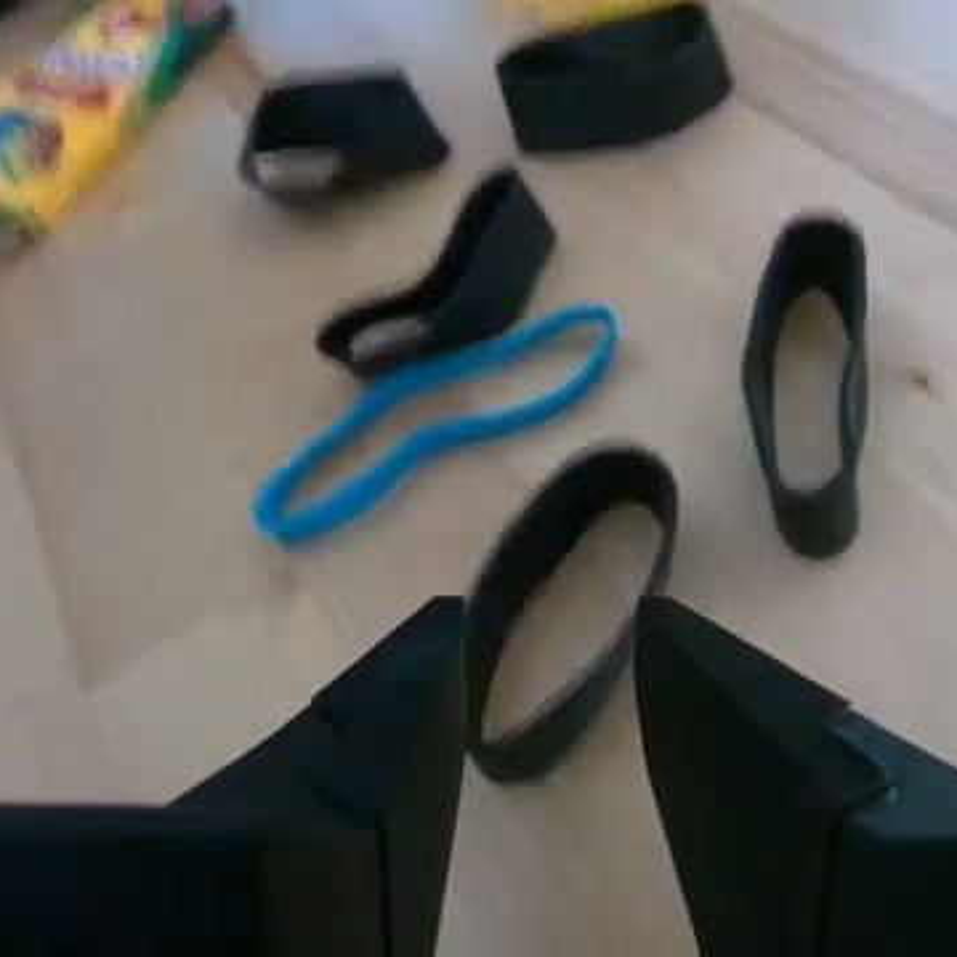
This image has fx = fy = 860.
The planar move that aligns the end effector with the black binder clip is 1 cm left and 4 cm up.
For the fingertips to be even with the black binder clip, the arm must advance 8 cm.
